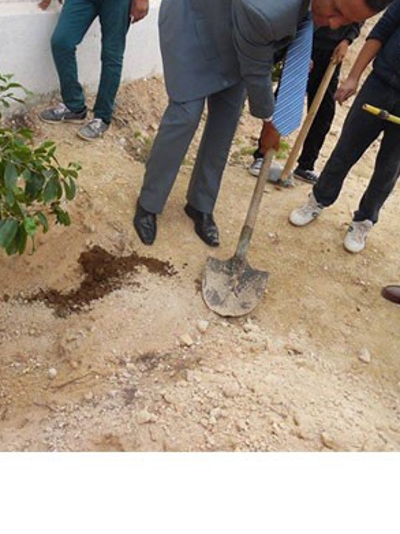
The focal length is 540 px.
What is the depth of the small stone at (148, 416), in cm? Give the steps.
Endpoints: (137, 417), (157, 417)
Actual span ~ 6.4 cm
Apparent span = 157 - 137 = 20 px
Depth = focal length * actual span / apparent span = 540 * 6.4 / 20 = 172.8 cm
